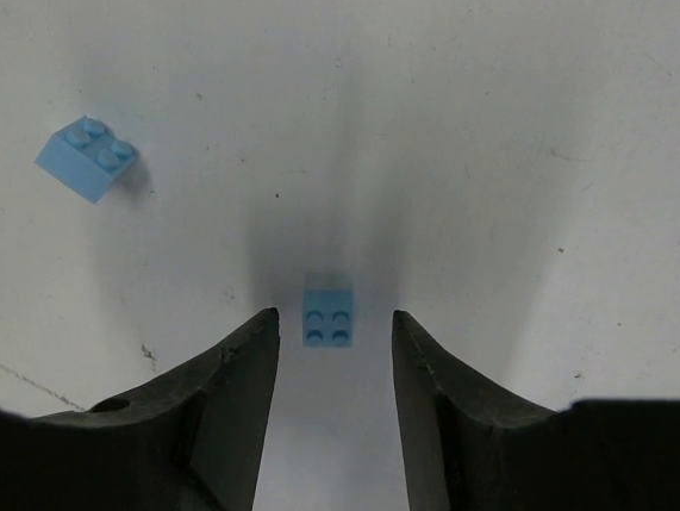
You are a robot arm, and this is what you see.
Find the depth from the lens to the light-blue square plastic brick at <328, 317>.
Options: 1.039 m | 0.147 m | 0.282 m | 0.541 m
0.147 m
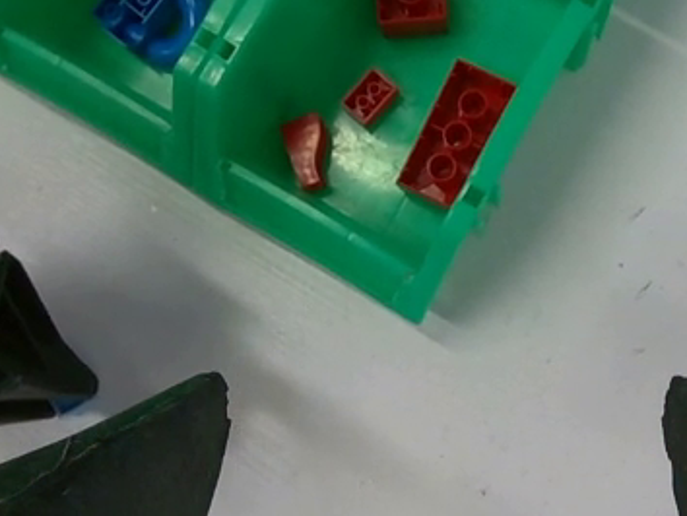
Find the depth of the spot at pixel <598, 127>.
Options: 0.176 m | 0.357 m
0.357 m
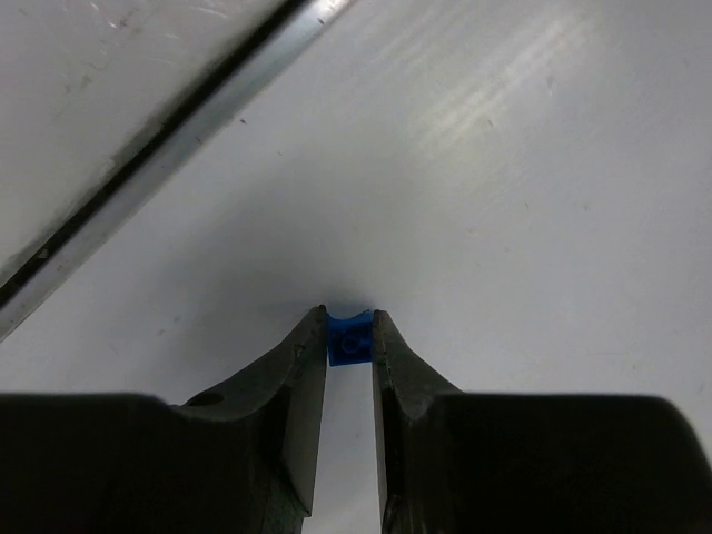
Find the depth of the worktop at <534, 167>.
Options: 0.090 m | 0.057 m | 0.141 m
0.141 m
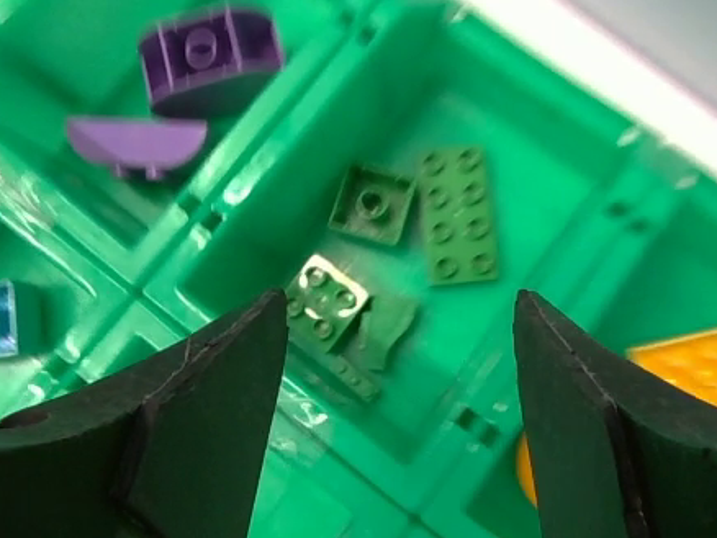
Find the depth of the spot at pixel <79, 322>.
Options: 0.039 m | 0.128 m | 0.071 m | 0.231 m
0.231 m
